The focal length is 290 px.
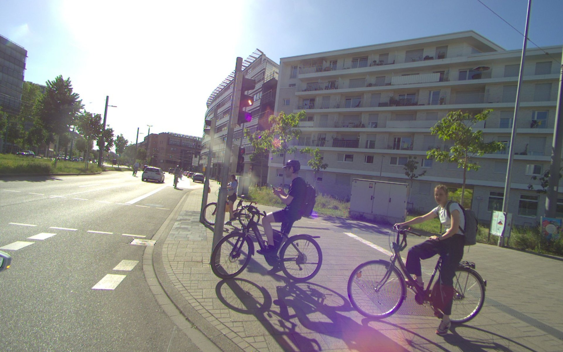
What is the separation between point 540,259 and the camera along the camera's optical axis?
9126 millimetres

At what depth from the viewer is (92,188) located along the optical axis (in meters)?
14.9

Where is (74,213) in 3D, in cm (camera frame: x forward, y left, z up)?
(802, 576, -79)

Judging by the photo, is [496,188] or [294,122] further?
[496,188]

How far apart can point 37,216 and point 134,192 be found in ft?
29.5

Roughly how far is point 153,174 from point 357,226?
881 inches

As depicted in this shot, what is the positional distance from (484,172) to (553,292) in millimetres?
32699

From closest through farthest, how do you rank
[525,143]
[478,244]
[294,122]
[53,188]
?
[478,244], [53,188], [294,122], [525,143]

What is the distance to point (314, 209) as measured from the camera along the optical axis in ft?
14.9

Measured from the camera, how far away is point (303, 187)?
176 inches

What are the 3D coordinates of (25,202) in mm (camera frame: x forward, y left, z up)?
(8468, 7544, -522)

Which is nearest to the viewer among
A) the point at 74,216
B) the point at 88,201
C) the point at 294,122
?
the point at 74,216

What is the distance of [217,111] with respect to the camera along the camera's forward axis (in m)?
9.17

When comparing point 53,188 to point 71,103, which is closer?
point 53,188

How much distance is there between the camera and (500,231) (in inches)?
426

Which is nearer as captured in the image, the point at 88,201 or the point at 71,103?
the point at 88,201

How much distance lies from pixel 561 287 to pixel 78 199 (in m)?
14.1

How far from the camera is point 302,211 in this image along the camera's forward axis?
451 centimetres

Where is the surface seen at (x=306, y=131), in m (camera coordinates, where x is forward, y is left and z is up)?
(44.99, -3.67, 7.84)

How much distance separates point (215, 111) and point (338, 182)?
35313mm

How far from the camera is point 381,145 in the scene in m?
39.1

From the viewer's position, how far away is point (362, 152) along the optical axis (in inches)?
1585

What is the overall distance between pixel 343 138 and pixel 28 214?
39.6 metres
